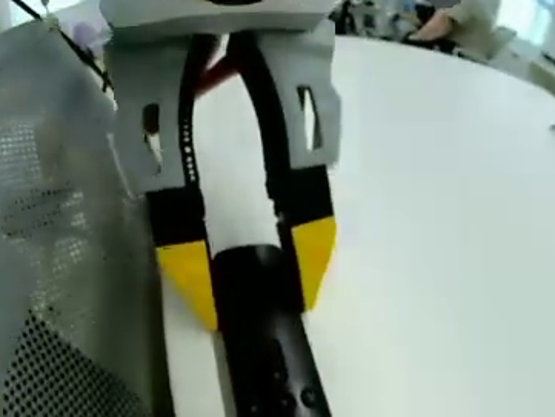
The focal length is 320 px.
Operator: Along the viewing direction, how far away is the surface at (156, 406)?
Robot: 12.6 centimetres.
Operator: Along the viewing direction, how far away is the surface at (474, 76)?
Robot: 62.1 centimetres.
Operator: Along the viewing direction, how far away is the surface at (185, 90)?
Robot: 12.2 centimetres.
